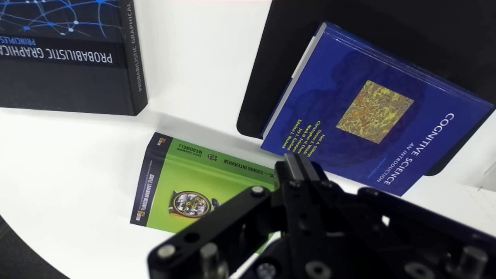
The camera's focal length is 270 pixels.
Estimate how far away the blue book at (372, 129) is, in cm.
38.2
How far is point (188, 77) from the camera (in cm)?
37.6
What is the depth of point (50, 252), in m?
0.605
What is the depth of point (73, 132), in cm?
42.7
